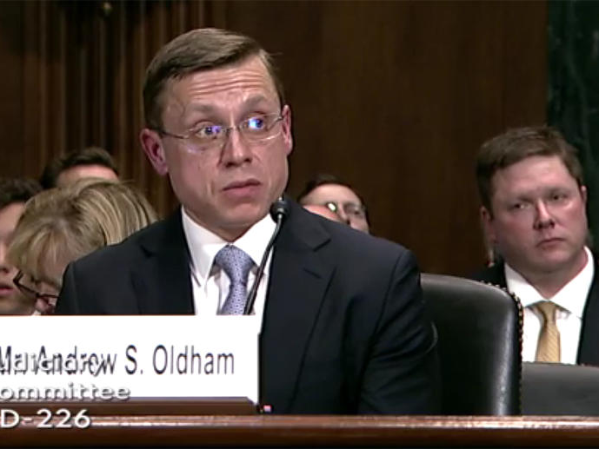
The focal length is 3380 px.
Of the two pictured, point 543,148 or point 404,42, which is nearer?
point 543,148

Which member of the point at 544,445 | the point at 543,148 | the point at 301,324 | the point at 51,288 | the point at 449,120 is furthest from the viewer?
the point at 449,120

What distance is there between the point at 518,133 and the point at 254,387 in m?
5.41

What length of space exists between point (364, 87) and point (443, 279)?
19.6ft

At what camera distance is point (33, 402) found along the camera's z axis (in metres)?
4.27

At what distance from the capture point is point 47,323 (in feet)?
14.6

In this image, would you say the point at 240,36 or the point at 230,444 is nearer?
the point at 230,444

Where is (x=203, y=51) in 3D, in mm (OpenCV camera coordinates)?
(-172, -311, 6077)

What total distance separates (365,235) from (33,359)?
181 cm

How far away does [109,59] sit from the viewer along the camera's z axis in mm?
11917

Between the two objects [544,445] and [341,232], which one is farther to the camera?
[341,232]

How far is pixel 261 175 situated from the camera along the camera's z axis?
5968 millimetres

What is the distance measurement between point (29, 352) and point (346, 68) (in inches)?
304

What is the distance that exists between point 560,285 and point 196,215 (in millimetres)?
2952

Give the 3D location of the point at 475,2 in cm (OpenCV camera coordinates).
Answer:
(62, -79, 1198)

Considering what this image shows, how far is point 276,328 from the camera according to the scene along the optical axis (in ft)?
19.1

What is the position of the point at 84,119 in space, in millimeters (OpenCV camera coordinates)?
(-759, -372, 11955)

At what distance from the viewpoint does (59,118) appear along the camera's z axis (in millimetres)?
12040

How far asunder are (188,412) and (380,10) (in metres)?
7.90

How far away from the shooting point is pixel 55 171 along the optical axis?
10385 millimetres

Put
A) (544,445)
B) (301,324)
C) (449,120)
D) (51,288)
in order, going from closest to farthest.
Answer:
(544,445), (301,324), (51,288), (449,120)

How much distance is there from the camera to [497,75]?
39.2ft

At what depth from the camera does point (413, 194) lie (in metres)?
12.1
